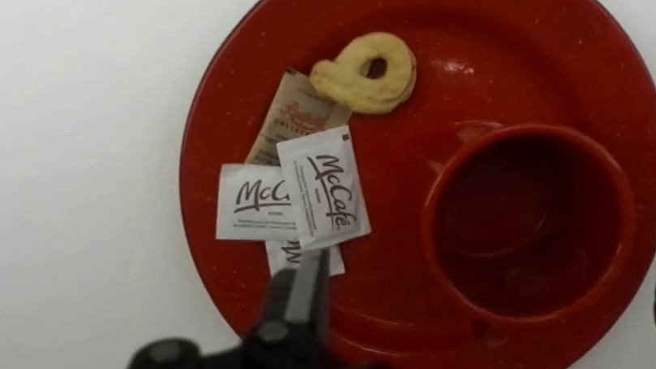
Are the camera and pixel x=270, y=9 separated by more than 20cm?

Yes

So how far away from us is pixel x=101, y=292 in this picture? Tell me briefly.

The photo places pixel x=101, y=292 at a depth of 35.8cm.

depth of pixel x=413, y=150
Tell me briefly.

From the viewpoint of this photo, pixel x=413, y=150 is 32.6cm away.

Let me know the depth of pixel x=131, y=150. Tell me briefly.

The camera is separated from pixel x=131, y=150 by 34.2cm.

